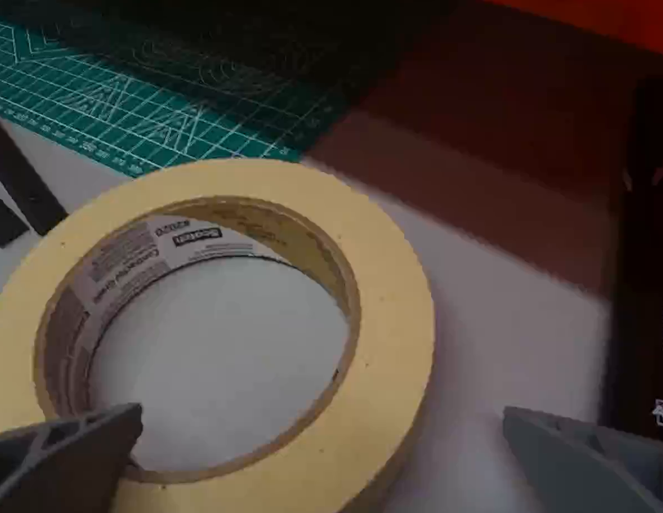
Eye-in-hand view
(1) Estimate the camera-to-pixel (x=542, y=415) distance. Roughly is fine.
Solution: 10 cm
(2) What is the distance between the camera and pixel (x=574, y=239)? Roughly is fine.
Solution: 17 cm
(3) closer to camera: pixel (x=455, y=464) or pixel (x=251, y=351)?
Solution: pixel (x=455, y=464)
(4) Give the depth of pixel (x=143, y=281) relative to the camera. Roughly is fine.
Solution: 16 cm
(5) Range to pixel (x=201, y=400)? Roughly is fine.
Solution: 14 cm
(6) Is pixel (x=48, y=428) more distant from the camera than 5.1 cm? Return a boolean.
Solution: true
